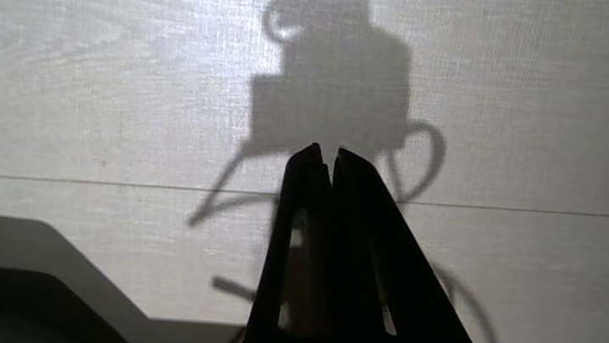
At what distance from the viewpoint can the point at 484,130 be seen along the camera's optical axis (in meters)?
0.47

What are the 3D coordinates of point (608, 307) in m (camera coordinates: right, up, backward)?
(0.283, -0.127, -0.515)

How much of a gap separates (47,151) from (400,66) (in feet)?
1.01

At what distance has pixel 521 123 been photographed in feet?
1.53

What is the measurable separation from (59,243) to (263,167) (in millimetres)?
199

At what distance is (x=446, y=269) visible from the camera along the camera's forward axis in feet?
1.64

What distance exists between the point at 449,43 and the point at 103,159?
306 millimetres

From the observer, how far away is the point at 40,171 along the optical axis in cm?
46.8

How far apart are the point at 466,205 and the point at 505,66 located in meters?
0.12

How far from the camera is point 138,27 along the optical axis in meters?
0.44

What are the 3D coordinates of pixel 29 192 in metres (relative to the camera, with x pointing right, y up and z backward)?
(-0.243, -0.018, -0.472)

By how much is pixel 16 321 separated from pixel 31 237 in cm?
8.1

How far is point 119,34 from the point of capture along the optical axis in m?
0.44

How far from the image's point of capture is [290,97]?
1.500ft

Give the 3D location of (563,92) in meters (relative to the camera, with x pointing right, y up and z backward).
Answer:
(0.214, 0.065, -0.462)

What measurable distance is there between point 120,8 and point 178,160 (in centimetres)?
13.2

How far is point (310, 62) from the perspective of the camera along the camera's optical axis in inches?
17.73

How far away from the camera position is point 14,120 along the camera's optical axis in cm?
45.6
